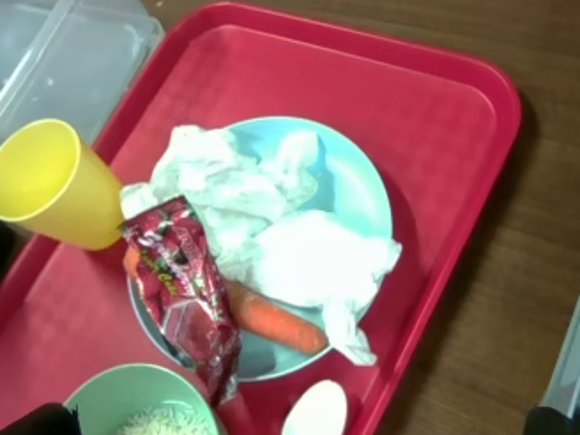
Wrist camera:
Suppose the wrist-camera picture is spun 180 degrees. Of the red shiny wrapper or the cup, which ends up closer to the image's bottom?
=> the cup
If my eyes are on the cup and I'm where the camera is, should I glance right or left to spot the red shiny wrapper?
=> right
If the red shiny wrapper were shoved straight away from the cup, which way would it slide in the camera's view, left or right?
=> right
